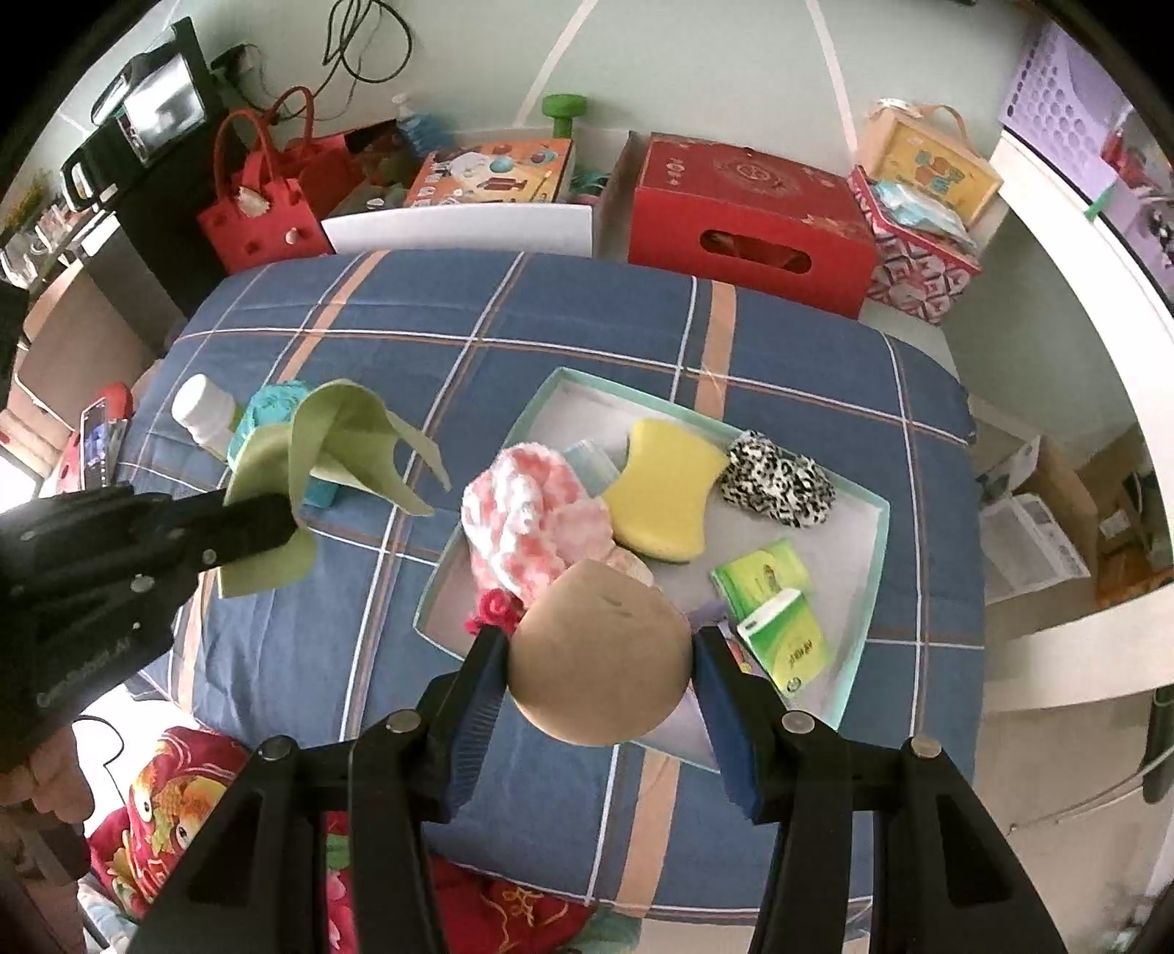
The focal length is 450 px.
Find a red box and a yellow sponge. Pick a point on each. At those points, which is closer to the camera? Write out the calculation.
Red box: pixel (715, 210), depth ≈ 44.8 cm
Yellow sponge: pixel (658, 494), depth ≈ 29.5 cm
Comparison: 29.5 < 44.8
Answer: yellow sponge
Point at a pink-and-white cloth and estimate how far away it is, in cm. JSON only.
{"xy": [532, 521], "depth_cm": 26.3}
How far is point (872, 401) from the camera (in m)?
0.375
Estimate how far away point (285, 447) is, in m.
0.120
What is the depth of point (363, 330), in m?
0.413
